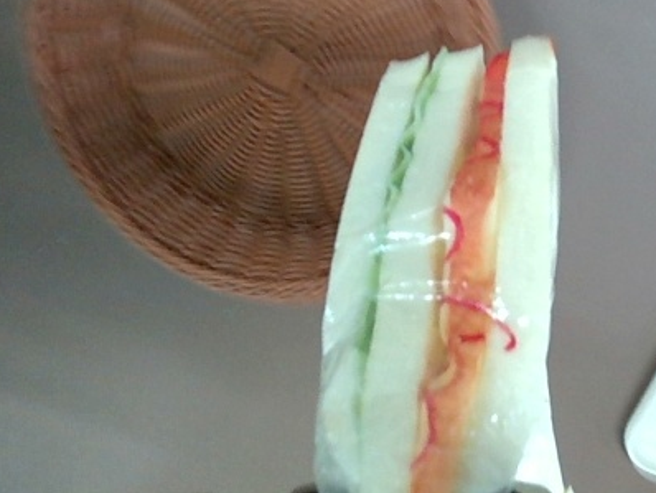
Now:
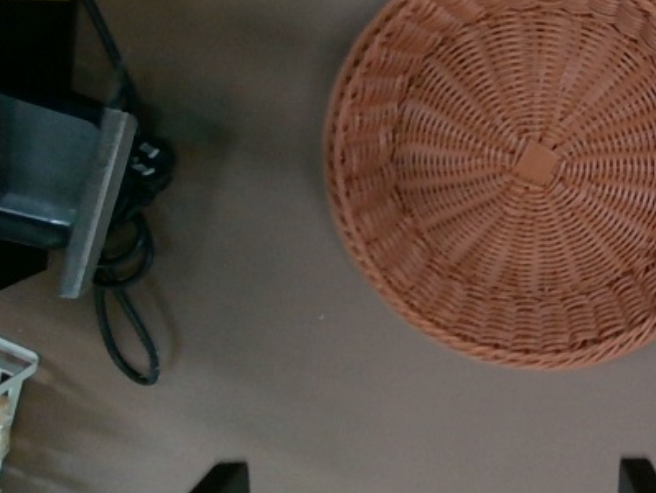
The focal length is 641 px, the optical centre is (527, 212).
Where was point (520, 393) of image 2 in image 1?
[282, 334]
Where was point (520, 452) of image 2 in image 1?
[285, 402]
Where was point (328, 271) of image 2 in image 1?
[68, 184]
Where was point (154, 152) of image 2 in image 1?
out of view
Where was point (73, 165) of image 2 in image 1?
out of view
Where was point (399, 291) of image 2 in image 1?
[121, 202]
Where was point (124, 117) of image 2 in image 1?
out of view
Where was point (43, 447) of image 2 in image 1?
out of view
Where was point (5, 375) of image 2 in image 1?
out of view
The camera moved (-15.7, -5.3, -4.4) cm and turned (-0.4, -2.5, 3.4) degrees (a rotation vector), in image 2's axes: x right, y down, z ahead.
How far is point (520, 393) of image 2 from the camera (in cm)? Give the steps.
In image 1: (282, 334)
Lens distortion: small
Without the rotation = (282, 334) rotated by (0.4, 2.5, -3.4) degrees = (321, 341)
Parallax in x = 321 - 520 = -199 px
Pixels from centre = 321 - 527 = -206 px
Depth = (focal length × move right - pixels from centre × move ahead) / parallax = (641 × (-15.7) - (-206) × (-4.4)) / (-199) = (-10063.7 - 906.4) / (-199) = -10970.1 / (-199) = 55.1 cm
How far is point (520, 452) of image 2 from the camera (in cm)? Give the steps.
In image 1: (285, 402)
Lens distortion: small
Without the rotation = (285, 402) rotated by (0.4, 2.5, -3.4) degrees = (328, 407)
Parallax in x = 328 - 520 = -192 px
Pixels from centre = 328 - 527 = -199 px
Depth = (focal length × move right - pixels from centre × move ahead) / parallax = (641 × (-15.7) - (-199) × (-4.4)) / (-192) = (-10063.7 - 875.6) / (-192) = -10939.3 / (-192) = 57.0 cm
